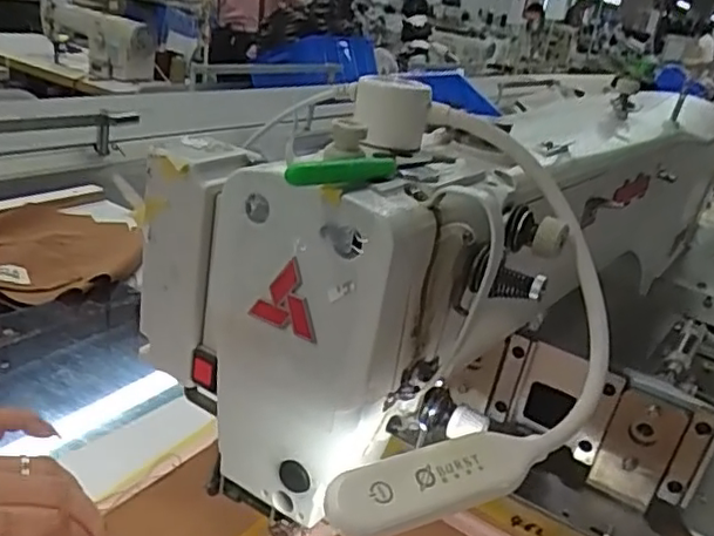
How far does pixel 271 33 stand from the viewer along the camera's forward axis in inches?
105.33

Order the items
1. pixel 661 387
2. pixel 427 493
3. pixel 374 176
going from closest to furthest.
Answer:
pixel 427 493
pixel 374 176
pixel 661 387

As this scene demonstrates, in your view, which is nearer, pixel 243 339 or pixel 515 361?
pixel 243 339

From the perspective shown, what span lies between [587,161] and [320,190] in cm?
27.4

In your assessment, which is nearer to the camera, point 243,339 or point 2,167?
point 243,339

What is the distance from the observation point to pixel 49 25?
2.49m

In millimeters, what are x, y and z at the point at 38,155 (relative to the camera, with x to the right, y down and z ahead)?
(-577, -204, 1228)

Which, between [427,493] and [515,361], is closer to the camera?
[427,493]

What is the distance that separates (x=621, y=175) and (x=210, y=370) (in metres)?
0.36

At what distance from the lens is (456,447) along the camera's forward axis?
295 millimetres

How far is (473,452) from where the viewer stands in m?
0.29

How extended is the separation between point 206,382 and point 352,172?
14.6cm

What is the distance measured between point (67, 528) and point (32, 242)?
567 millimetres

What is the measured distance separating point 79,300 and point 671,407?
0.55 m

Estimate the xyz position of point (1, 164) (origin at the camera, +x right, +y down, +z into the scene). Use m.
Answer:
(-0.609, -0.177, 1.158)

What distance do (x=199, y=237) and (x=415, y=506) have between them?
168 millimetres

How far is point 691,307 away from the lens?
0.76m

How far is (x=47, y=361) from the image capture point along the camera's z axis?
0.59 m

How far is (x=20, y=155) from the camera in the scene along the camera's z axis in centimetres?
118.3

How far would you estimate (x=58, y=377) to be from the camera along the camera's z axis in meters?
0.57

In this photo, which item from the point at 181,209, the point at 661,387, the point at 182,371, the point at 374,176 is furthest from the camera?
the point at 661,387

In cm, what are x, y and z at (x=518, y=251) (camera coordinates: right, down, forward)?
(8.3, -0.8, 36.9)

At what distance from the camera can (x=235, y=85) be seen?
86.47 inches
